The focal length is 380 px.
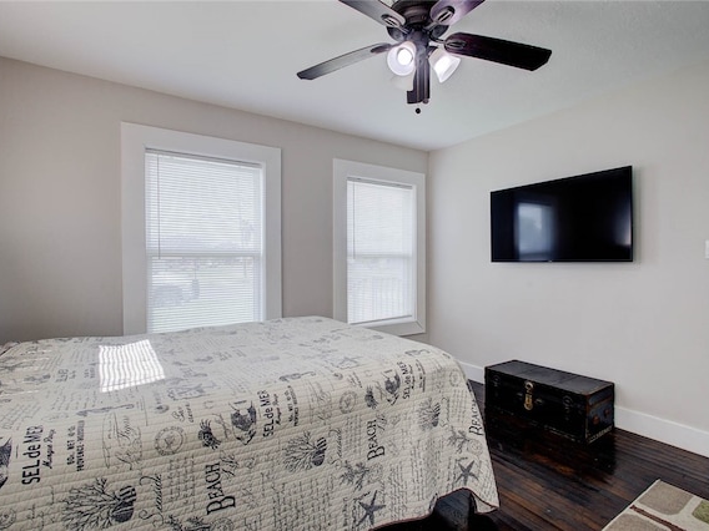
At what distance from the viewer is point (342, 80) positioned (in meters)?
2.48

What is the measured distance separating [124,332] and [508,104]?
126 inches

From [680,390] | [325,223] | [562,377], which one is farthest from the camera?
[325,223]

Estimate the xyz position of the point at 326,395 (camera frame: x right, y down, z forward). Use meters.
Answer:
(-0.10, 0.46, 1.35)

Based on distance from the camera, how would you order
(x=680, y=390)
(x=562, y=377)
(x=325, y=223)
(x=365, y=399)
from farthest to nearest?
(x=325, y=223)
(x=562, y=377)
(x=680, y=390)
(x=365, y=399)

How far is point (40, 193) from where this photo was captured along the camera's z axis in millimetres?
2347

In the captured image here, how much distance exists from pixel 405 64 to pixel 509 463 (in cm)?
223

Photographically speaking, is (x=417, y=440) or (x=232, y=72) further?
(x=232, y=72)

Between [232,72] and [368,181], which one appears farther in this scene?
[368,181]

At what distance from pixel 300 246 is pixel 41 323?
5.88ft

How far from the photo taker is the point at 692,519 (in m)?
1.66

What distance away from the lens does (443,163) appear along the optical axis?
3.96 meters

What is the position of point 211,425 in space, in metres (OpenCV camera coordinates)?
(-0.42, 0.47, 1.12)

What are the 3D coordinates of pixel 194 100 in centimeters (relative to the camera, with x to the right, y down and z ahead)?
(-117, -121, 280)

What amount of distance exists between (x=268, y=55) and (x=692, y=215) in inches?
106

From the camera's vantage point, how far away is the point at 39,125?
2.33 meters

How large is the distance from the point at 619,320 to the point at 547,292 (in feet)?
1.85

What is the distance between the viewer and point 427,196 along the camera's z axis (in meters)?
4.12

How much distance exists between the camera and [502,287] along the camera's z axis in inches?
135

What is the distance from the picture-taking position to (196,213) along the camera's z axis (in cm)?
287

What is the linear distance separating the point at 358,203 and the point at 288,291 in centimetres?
111

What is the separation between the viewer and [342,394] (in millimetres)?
1385
